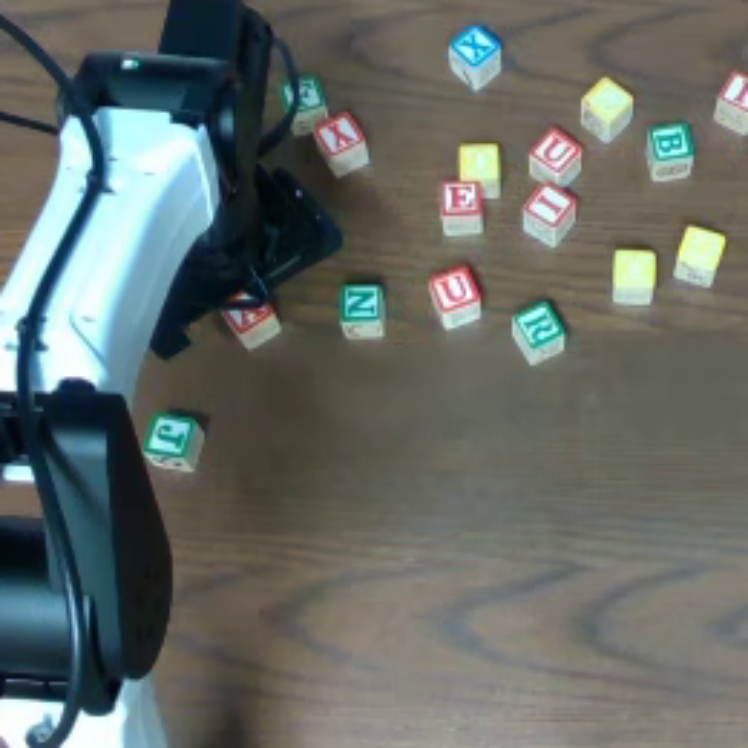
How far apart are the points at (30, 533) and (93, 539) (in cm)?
4.8
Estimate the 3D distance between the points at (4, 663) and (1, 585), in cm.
3.2
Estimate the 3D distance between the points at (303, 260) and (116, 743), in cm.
34.2
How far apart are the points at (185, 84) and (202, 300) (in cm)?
19.2
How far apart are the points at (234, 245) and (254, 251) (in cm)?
2.3
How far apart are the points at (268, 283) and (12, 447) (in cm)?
31.7
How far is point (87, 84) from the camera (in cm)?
62.0
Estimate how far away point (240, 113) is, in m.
0.648
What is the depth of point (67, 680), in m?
0.513
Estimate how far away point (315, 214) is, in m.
0.833
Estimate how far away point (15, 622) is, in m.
0.498
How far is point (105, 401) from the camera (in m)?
0.481
